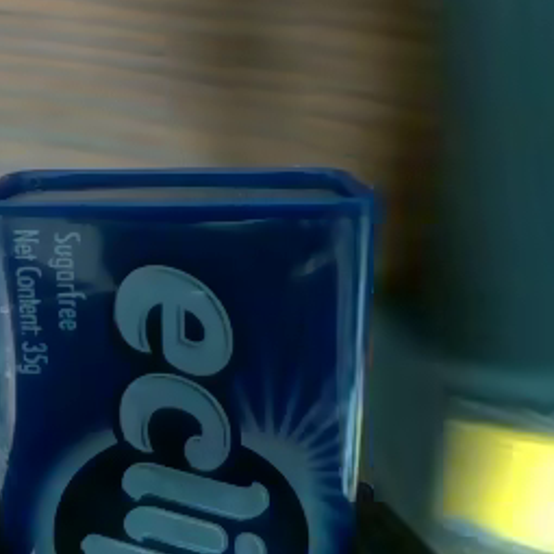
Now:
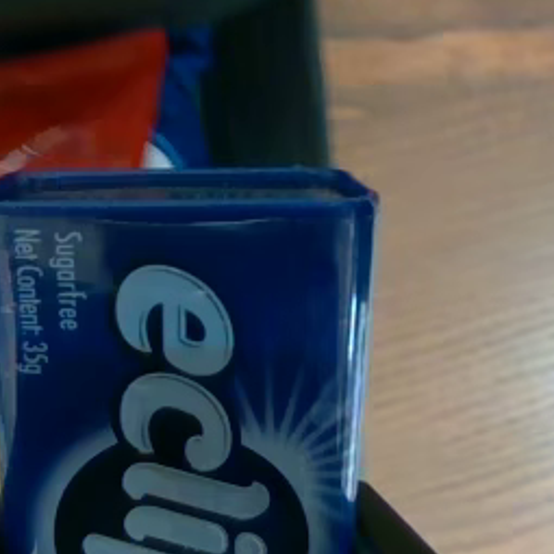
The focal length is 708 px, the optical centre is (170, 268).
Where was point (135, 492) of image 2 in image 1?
moved
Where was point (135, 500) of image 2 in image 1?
moved
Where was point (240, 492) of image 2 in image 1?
moved
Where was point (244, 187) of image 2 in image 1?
on the gripper
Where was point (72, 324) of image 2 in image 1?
moved
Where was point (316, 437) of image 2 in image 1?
on the gripper
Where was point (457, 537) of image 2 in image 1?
out of view
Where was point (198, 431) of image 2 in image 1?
moved
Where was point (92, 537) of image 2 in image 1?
moved
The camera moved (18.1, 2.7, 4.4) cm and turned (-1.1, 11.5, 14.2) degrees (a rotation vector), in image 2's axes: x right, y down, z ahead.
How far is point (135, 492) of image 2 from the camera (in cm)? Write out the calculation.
Same point in image 1: it moved, so can't triangulate
Depth by eye ≈ 7.2 cm
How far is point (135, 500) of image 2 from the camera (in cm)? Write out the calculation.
Same point in image 1: it moved, so can't triangulate
Depth by eye ≈ 7.2 cm
